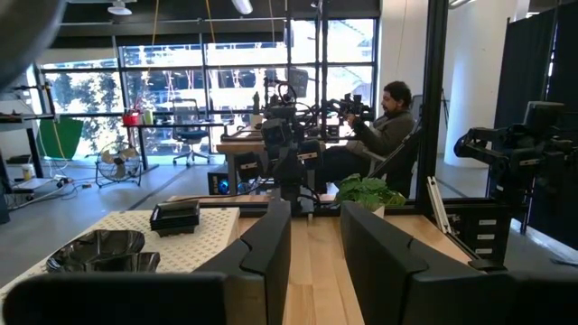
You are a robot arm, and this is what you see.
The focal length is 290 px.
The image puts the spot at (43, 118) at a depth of 3.90 m.
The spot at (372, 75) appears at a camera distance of 4.48 m.
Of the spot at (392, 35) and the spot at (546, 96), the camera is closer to the spot at (546, 96).
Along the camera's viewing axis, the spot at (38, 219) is 2.97 m out.
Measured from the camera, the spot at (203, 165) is 4.96 m away.
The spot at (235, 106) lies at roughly 4.52 m from the camera.
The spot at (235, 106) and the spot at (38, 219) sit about 2.75 m from each other.
